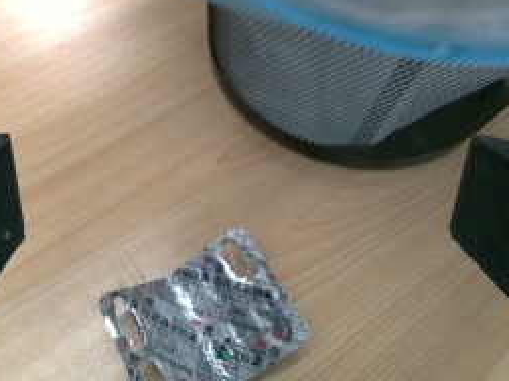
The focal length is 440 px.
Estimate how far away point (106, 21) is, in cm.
30.7
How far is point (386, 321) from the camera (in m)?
0.206
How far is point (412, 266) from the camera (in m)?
0.221
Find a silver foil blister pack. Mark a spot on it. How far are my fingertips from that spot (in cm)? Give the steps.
Where the fingertips would meet: pixel (248, 179), depth ~ 11.2 cm
Silver foil blister pack: pixel (213, 315), depth ~ 19.5 cm
Forward = object depth - fingertip depth = 19.5 - 11.2 = 8.3 cm
Right of the fingertips ~ -0.7 cm
Down from the fingertips ~ 6.5 cm
Distance = sqrt(forward**2 + right**2 + down**2) = sqrt(8.3**2 + (-0.7)**2 + 6.5**2) = 10.6 cm
